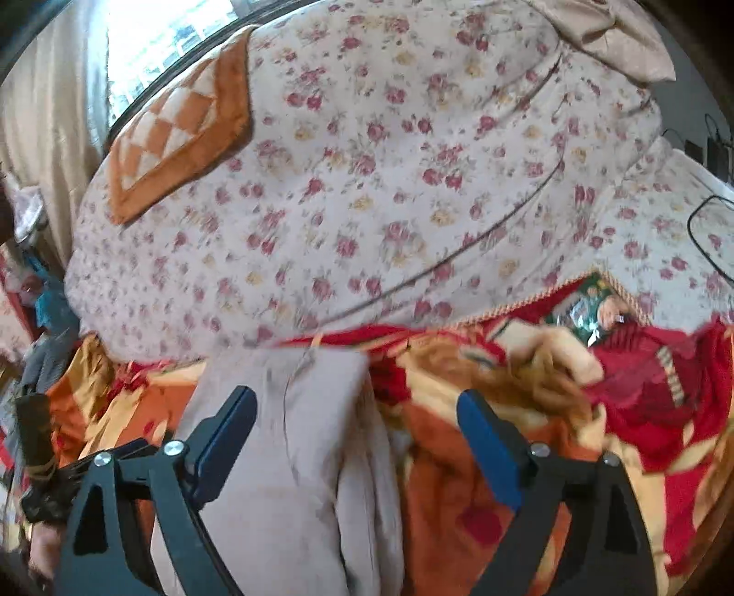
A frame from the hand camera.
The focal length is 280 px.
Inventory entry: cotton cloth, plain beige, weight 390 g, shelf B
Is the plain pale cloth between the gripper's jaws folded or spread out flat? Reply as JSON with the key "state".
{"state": "folded"}
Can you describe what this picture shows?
A gripper with two dark jaws is held in front of a folded light-coloured cloth on a bright patterned blanket, with a large flower-print cover behind it.
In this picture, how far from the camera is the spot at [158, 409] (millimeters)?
about 365mm
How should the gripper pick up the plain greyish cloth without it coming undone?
Grip all layers together, lift slowly
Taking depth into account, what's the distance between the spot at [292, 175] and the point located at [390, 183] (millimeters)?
about 140mm
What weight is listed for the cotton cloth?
The listed weight is 390 g.
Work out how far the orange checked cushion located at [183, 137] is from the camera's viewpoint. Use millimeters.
about 328mm
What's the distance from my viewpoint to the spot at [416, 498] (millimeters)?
about 159mm
